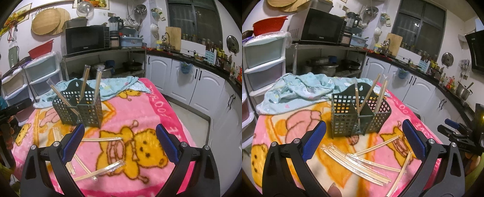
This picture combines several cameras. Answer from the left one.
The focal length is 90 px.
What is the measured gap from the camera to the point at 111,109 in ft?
1.342

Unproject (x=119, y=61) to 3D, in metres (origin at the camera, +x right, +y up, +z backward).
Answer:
(-0.006, 0.640, -1.478)

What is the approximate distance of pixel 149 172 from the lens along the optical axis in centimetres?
18.1

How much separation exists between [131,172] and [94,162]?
106mm

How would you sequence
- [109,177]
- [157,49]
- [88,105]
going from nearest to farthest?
[109,177], [88,105], [157,49]

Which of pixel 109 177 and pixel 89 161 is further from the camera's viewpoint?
pixel 89 161

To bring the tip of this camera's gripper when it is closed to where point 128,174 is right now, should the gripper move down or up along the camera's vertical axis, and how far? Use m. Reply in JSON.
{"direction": "down", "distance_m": 0.157}

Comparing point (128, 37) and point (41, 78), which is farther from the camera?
point (128, 37)

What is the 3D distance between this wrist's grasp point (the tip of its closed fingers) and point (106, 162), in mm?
167

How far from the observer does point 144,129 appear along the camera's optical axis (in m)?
0.312

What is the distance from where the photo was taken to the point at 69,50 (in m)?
0.642

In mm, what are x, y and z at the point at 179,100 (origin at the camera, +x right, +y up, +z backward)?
(895, -20, -1187)

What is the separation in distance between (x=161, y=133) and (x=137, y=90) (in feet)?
1.500

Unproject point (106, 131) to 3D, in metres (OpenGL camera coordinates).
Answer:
(-0.047, -0.112, -0.310)

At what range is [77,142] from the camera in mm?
86

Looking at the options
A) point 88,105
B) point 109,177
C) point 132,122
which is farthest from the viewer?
point 132,122

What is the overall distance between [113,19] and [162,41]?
1.087 meters

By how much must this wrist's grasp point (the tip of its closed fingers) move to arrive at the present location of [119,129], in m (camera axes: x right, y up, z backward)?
(-0.003, -0.068, -0.185)

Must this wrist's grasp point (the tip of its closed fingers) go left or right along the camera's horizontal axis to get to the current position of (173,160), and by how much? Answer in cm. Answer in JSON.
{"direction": "right", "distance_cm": 4.5}

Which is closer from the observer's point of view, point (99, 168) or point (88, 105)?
point (99, 168)

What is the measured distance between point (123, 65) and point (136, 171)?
4.819ft

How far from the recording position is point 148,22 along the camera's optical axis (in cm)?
119.9

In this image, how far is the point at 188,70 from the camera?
2.860ft

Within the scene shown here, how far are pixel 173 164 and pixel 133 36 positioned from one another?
143.3cm

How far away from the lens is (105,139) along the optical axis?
27.6 centimetres

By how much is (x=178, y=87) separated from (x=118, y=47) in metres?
0.970

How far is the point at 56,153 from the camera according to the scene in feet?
0.174
